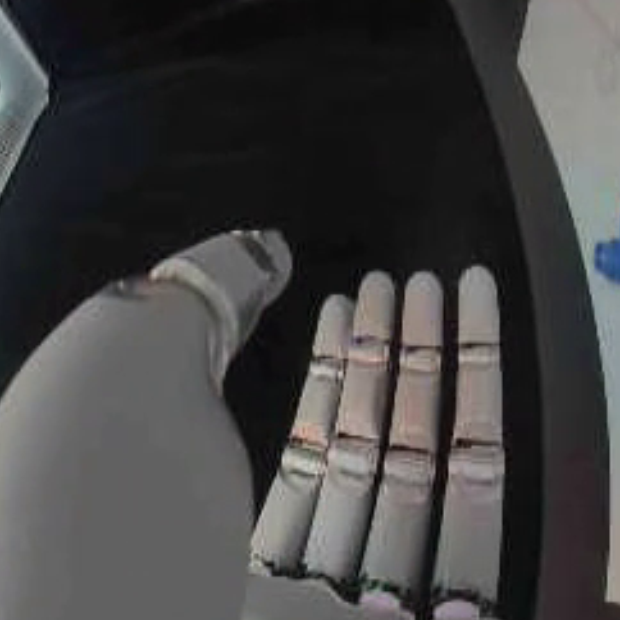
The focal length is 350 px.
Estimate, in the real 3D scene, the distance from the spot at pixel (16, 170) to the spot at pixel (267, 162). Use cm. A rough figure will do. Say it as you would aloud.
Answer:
One hundred twenty-four centimetres.
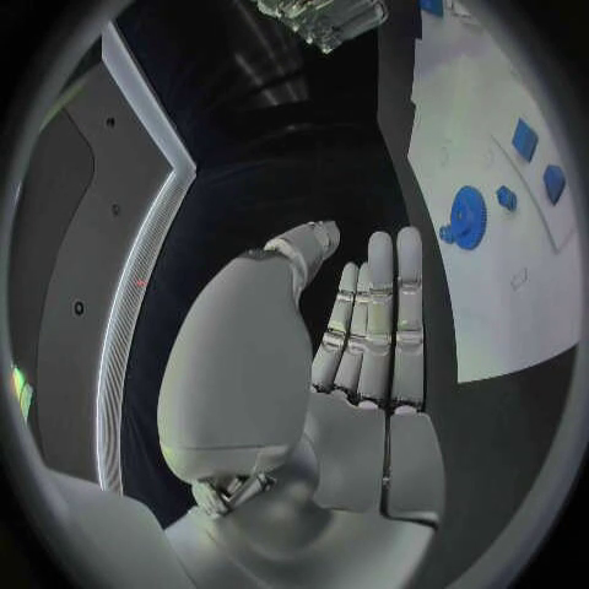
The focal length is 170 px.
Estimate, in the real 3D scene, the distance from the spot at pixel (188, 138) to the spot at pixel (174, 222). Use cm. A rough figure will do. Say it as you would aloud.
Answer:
Seventy-nine centimetres.
